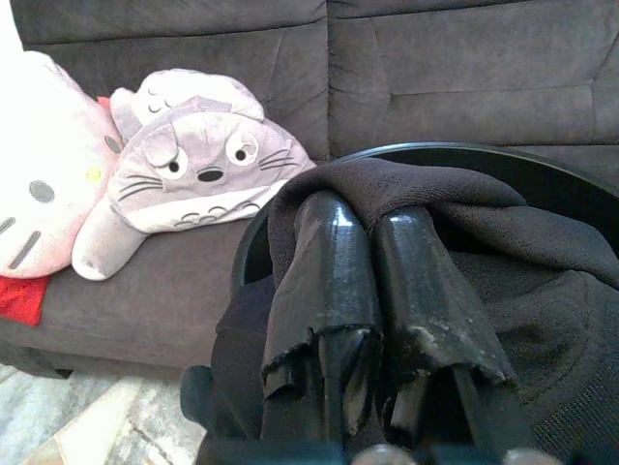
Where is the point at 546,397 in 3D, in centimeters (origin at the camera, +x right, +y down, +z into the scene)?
(6.2, 4.4, 10.1)

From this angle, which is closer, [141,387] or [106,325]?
[106,325]

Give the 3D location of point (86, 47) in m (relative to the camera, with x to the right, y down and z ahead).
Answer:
(-0.589, -0.477, 1.027)

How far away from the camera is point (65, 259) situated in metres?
0.71

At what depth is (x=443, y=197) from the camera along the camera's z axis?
93 mm

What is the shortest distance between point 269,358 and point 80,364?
42.92 inches

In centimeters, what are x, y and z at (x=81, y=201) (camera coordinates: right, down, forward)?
(-42.2, -5.2, 72.1)

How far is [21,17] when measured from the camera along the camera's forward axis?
1.04m

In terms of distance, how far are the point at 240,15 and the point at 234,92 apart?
271 mm

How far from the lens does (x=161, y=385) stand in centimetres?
103.6

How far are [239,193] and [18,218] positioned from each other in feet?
1.21

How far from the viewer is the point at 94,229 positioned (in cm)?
71.2

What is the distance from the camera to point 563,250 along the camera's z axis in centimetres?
11.9

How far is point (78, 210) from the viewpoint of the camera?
2.351ft

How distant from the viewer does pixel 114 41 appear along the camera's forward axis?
1.01 m

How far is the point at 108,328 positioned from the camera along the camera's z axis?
29.26 inches

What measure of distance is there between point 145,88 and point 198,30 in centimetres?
24.5

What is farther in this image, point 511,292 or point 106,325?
point 106,325

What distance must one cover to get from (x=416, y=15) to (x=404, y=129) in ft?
0.83

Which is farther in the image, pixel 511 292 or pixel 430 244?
pixel 511 292

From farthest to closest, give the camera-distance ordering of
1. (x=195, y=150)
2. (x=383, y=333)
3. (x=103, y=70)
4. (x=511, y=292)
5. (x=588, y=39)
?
1. (x=103, y=70)
2. (x=588, y=39)
3. (x=195, y=150)
4. (x=511, y=292)
5. (x=383, y=333)

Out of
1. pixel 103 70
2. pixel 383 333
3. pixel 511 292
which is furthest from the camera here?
pixel 103 70

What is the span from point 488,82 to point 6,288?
1055 mm
